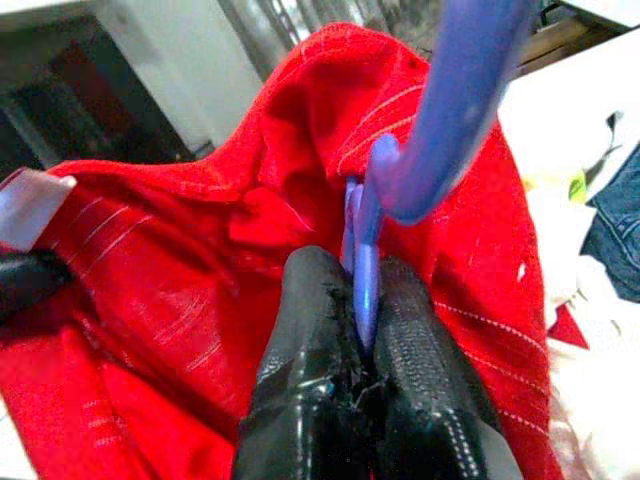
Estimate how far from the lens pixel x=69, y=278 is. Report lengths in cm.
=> 14.9 cm
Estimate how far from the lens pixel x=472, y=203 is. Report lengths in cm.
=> 10.3 cm
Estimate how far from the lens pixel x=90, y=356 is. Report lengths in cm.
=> 14.8 cm
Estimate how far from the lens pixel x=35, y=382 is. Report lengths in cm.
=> 14.3 cm
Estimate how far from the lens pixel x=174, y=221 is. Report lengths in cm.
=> 14.9 cm
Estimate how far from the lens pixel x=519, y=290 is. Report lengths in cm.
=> 10.1 cm
